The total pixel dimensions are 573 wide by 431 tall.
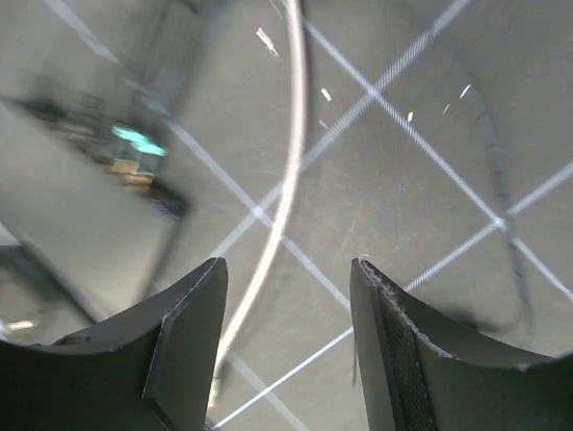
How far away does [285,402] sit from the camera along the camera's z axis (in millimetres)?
323

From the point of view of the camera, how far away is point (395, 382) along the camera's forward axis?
8.5 cm

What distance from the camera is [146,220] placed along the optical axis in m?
0.292

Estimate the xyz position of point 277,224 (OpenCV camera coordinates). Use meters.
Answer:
(-0.006, 0.006, 0.279)

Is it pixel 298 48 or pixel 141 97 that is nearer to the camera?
pixel 298 48

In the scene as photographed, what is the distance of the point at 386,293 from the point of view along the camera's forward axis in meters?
0.106

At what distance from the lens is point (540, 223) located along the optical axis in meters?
0.225

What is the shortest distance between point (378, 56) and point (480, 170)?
8.7 centimetres

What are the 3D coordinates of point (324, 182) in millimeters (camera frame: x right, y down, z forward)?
(25, -21, 260)

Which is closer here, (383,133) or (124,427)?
(124,427)

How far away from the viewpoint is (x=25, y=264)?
365 millimetres

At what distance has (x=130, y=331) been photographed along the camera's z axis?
0.078 m

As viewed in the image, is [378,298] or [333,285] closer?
[378,298]

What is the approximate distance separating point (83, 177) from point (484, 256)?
27.5cm

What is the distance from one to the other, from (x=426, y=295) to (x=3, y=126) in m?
0.353

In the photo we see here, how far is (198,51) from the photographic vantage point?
0.262 metres

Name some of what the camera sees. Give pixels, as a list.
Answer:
- grey cable (297,124)

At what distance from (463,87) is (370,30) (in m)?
0.060
